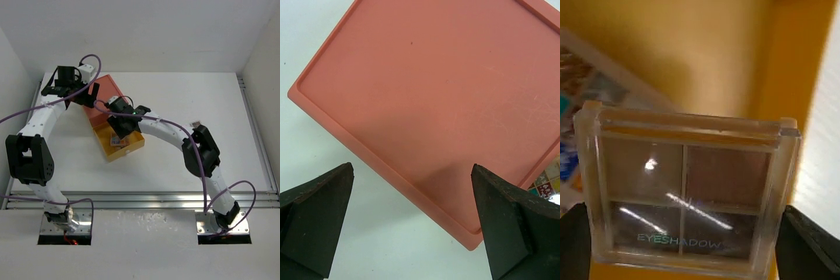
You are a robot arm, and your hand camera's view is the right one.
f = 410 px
1. Which is nearest the camera out of the spot at pixel <720, 227> and the spot at pixel <797, 271>?
a. the spot at pixel <720, 227>
b. the spot at pixel <797, 271>
b
2. Which is nearest the camera out of the spot at pixel <569, 239> and the spot at pixel <729, 238>?
a. the spot at pixel <729, 238>
b. the spot at pixel <569, 239>
b
3. Which is nearest the camera out of the spot at pixel <612, 275> and the spot at pixel <646, 157>?
a. the spot at pixel <612, 275>
b. the spot at pixel <646, 157>
b
4. Find the depth of the spot at pixel <637, 46>.
a. 4.5 in
b. 8.4 in
b
5. Measure the straight-line distance from the spot at pixel <729, 238> to the spot at pixel <720, 227>. Answer in inches.
0.2 in
6. Not the pixel distance, the real one: how far is the spot at pixel <637, 46> from the spot at pixel <569, 239>?
a. 2.4 in
b. 5.1 in
c. 0.5 in
d. 1.1 in
b
7. How far apart are the spot at pixel <646, 157> and the spot at pixel <612, 275> in real space, point to point?
a. 4.6 in
b. 8.6 in
a
